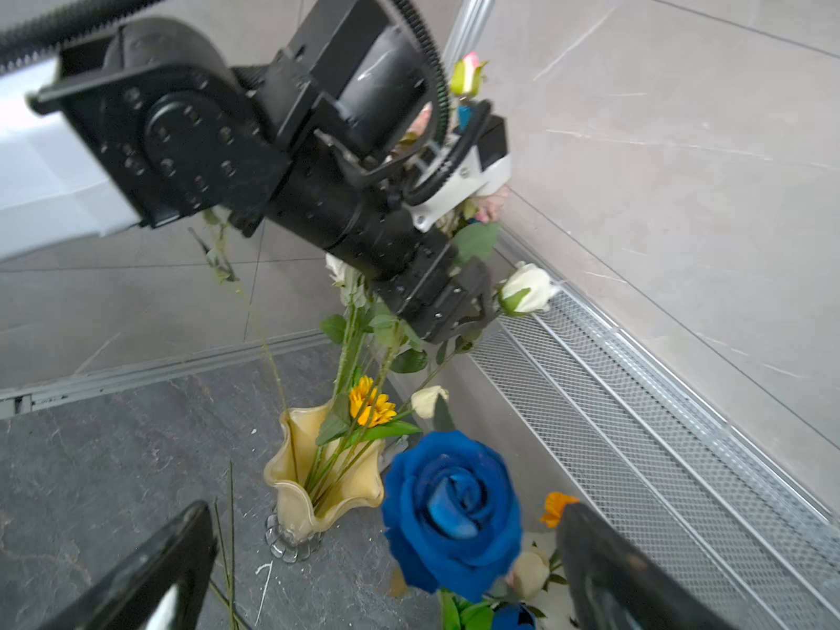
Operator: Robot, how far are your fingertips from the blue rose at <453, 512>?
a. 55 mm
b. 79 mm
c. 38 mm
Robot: b
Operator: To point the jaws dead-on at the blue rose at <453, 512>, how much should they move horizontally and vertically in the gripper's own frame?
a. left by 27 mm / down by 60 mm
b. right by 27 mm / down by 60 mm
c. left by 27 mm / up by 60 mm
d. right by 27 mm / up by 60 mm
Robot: b
